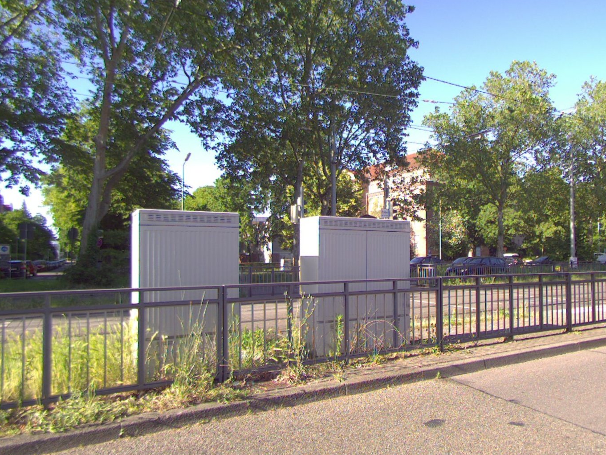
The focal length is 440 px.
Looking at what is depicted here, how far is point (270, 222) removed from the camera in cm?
5642

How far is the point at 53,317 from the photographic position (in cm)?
953

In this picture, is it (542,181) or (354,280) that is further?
(542,181)

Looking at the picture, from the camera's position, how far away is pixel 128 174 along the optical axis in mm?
40322

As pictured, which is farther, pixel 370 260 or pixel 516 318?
pixel 516 318

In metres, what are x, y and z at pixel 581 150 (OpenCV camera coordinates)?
(26.98, -7.15, 40.65)

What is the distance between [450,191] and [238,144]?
22.3m

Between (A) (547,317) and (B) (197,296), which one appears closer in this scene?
(B) (197,296)

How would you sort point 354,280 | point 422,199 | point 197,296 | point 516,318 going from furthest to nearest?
point 422,199, point 516,318, point 354,280, point 197,296

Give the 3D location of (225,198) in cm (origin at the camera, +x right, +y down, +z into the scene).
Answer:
(-1218, -443, 7106)

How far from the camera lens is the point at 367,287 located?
18.0ft

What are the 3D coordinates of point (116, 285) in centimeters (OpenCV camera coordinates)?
(-159, 48, 390)

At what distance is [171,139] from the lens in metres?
42.7

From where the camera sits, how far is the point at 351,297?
5.20 meters

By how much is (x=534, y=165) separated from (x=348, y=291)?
39.3 meters

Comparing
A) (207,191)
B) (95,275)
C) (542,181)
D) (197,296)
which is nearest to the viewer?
(197,296)

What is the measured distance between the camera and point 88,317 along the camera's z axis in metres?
9.57

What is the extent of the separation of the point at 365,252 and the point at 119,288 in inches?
111

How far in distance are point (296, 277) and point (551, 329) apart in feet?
13.8

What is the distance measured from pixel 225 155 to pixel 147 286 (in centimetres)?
2187

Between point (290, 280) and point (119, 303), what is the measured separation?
1611 millimetres

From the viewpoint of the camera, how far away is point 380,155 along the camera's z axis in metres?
28.6

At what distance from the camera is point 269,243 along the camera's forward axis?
67.5 meters
